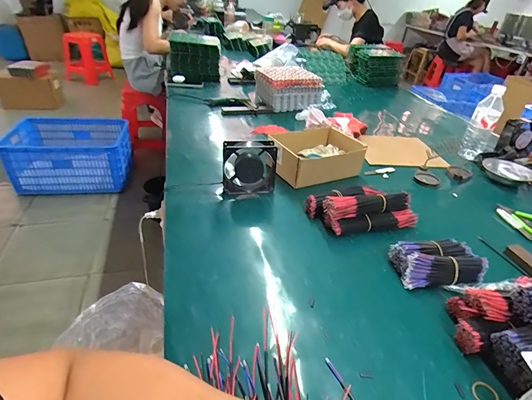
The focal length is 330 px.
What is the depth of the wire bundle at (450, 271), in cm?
59.2
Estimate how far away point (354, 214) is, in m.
0.684
